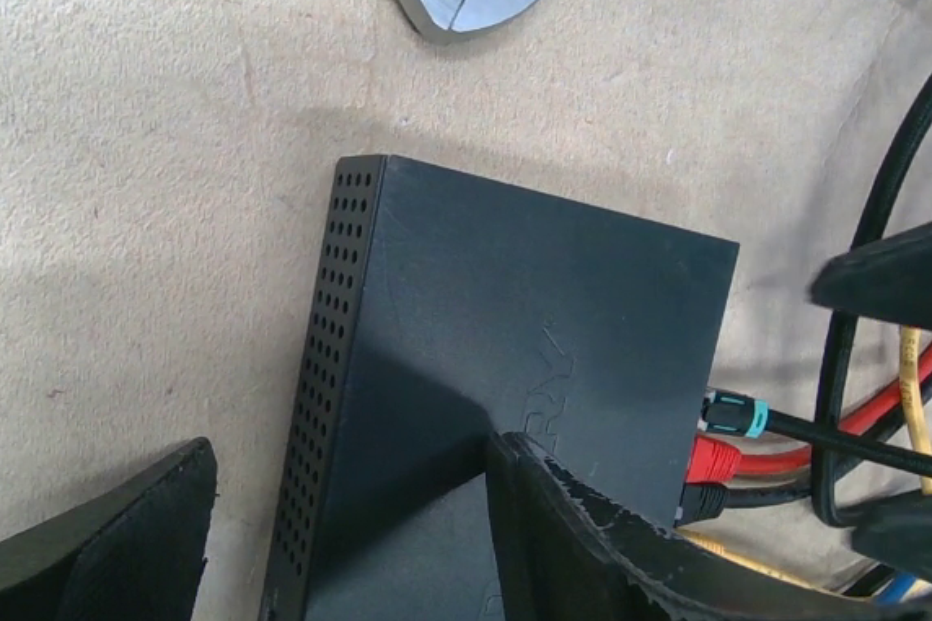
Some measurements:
How much more must the gripper move forward for its fingers to be level with the red plug? No need to be exact.
=> 25 millimetres or so.
how far is the red plug off the gripper centerline, left or right? No need to be exact.
=> Probably 99 millimetres to the right.
